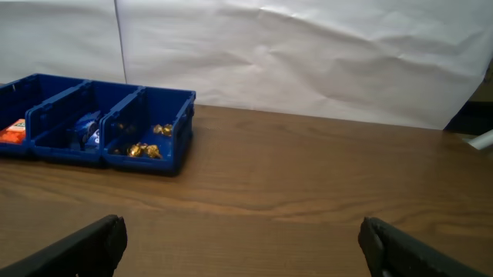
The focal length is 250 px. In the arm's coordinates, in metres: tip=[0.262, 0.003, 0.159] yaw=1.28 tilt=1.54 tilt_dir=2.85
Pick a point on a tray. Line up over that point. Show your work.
Tray: at (166, 95)
Spot straight below the gripper: below the picture
Error right in the picture ≈ -0.143 m
Error up in the picture ≈ 0.366 m
Picture right, in the arm's axes = (cos(yaw), sin(yaw)) = (cos(1.28), sin(1.28)) = (0.287, 0.958)
Picture up, in the arm's axes = (-sin(yaw), cos(yaw)) = (-0.958, 0.287)
Move = error right × picture right + error up × picture up = -0.143 × (0.287, 0.958) + 0.366 × (-0.958, 0.287) = (-0.392, -0.032) m
New position = tip + move = (0.262, 0.003) + (-0.392, -0.032) = (-0.130, -0.029) m
Length of the move = √((-0.392)² + (-0.032)²) = 0.393 m
Lined up before moving (within 0.02 m)? 0.393 ≥ 0.02, so no
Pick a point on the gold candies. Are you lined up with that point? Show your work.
Gold candies: at (144, 150)
Spot straight below the gripper: below the picture
Error right in the picture ≈ -0.151 m
Error up in the picture ≈ 0.264 m
Picture right, in the arm's axes = (cos(yaw), sin(yaw)) = (cos(1.28), sin(1.28)) = (0.287, 0.958)
Picture up, in the arm's axes = (-sin(yaw), cos(yaw)) = (-0.958, 0.287)
Move = error right × picture right + error up × picture up = -0.151 × (0.287, 0.958) + 0.264 × (-0.958, 0.287) = (-0.296, -0.069) m
New position = tip + move = (0.262, 0.003) + (-0.296, -0.069) = (-0.034, -0.066) m
Length of the move = √((-0.296)² + (-0.069)²) = 0.304 m
Lined up (within 0.02 m)? 0.304 ≥ 0.02, so no
